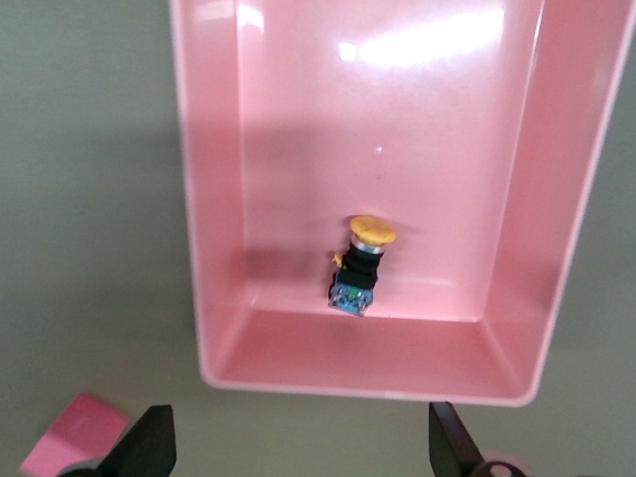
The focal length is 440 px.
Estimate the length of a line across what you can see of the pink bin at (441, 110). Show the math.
Physical size ≈ 24.2 cm
Edge pixels: (186, 193), (588, 193)
Size in the image = 588 - 186 = 402 px
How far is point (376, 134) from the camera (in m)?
0.341
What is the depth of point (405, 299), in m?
0.397
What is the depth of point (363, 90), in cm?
32.9
